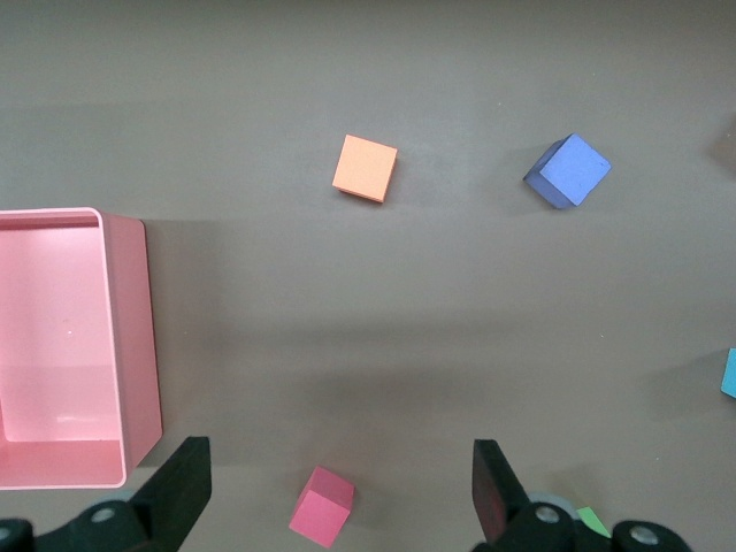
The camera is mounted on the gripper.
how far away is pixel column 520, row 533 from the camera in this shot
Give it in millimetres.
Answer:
Approx. 98 mm.
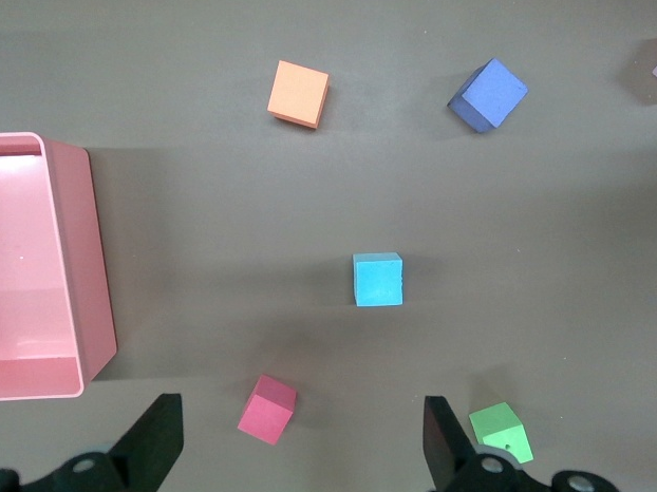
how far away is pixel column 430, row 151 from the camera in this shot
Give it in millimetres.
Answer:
Approx. 559 mm.
